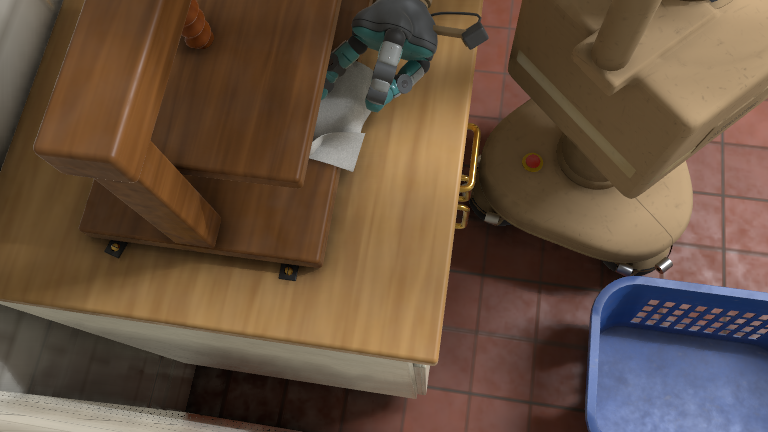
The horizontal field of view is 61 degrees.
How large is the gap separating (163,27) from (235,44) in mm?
162

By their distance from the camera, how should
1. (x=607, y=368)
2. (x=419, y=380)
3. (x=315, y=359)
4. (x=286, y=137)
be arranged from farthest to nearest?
(x=607, y=368), (x=419, y=380), (x=315, y=359), (x=286, y=137)

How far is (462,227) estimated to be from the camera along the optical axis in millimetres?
1150

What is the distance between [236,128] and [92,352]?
0.679 meters

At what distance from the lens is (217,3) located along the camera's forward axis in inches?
28.63

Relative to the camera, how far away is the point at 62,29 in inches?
36.12

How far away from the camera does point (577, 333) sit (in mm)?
1619

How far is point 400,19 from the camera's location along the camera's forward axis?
71.3 centimetres

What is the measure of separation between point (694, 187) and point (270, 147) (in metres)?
1.415

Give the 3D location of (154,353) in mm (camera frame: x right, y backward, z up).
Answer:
(-493, -1398, -295)

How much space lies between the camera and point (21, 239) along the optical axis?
81.7 centimetres

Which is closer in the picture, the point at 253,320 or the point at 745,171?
the point at 253,320

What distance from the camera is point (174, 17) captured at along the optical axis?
568 mm

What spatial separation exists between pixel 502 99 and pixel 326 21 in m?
1.206

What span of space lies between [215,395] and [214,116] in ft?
3.673

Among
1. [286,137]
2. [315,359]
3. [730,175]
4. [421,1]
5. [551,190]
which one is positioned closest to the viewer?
[286,137]

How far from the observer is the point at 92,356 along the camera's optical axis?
1148mm

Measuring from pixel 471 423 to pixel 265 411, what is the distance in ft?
1.655

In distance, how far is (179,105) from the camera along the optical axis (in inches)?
27.07

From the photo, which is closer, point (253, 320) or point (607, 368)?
point (253, 320)

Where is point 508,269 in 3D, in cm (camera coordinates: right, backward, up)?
(32.2, -168.3, -13.8)

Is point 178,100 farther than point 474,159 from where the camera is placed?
No

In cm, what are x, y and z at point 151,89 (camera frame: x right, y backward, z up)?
(-19.4, -54.3, 10.6)
